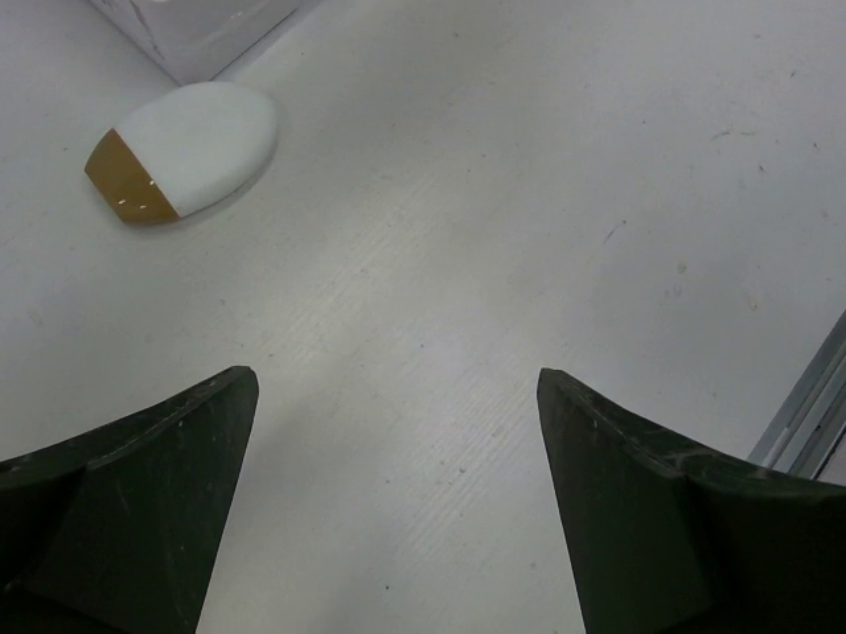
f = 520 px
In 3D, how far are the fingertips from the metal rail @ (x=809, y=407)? 0.321 meters
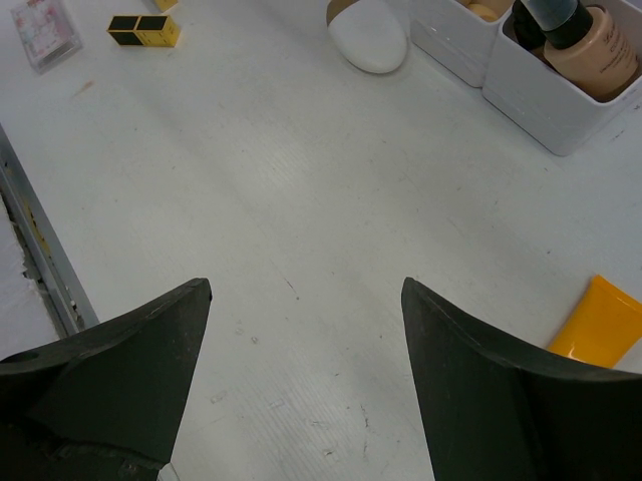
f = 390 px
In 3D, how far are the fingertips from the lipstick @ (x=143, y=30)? 0.412 meters
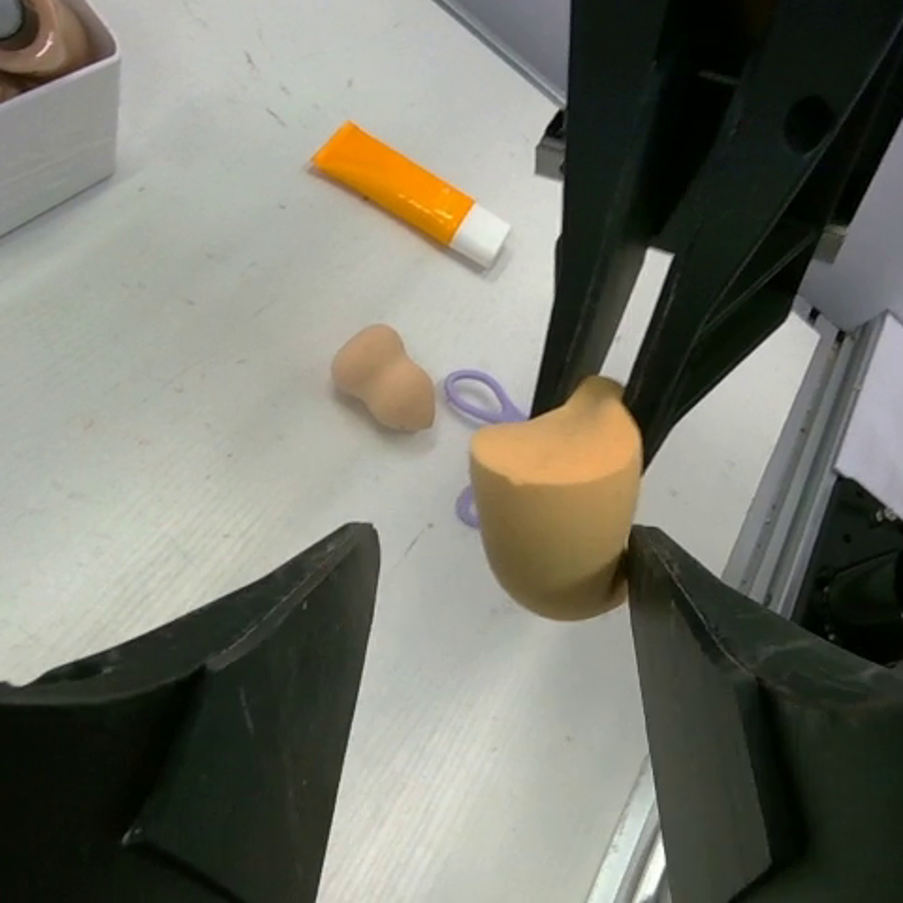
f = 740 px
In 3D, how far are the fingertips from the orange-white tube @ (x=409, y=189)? 0.328 meters
